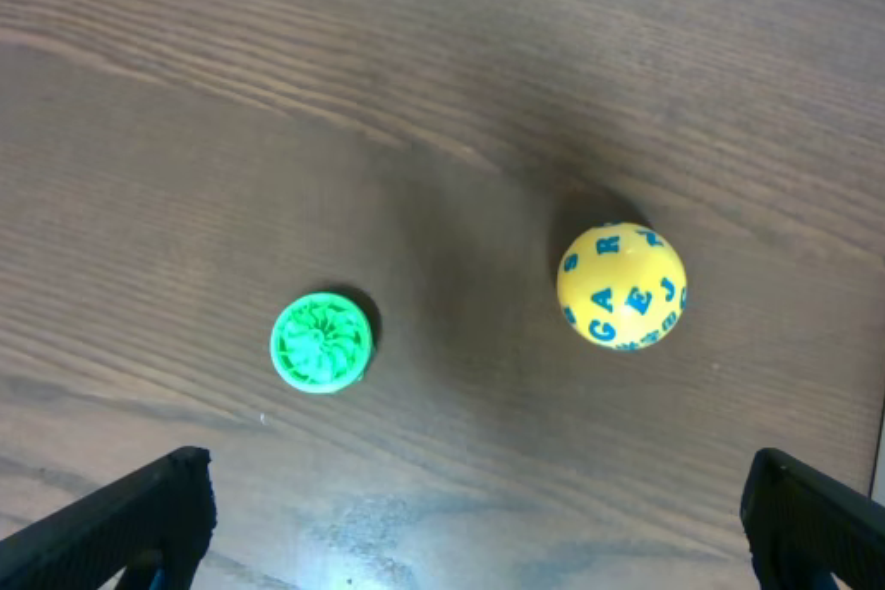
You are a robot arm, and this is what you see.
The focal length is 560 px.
| estimated 3D distance, the green disc toy at (319, 347) to the yellow lettered ball at (621, 266) | 15.6 cm |
| width of the yellow lettered ball in scene | 6.2 cm |
| the green disc toy aperture needed | 5.3 cm |
